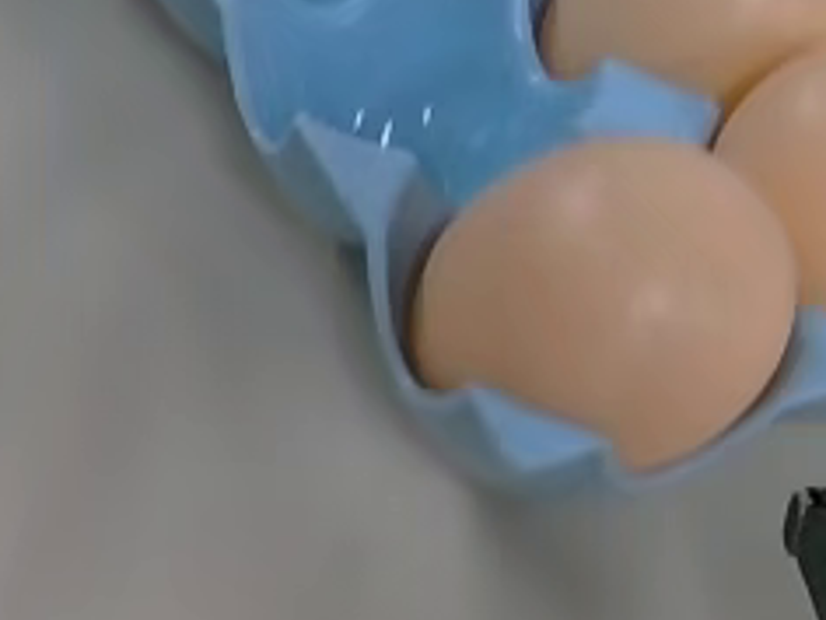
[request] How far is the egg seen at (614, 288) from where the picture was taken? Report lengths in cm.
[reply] Estimated at 16.3 centimetres.
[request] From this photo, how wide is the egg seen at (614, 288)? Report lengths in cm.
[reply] Roughly 4.3 centimetres.
